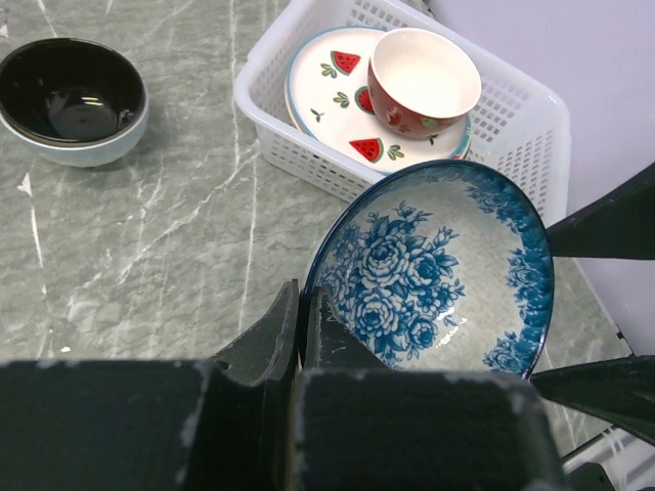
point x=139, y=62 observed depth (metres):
0.460
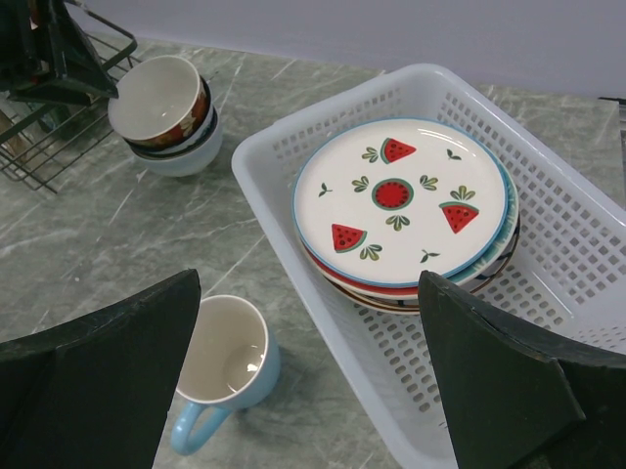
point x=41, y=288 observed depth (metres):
0.455
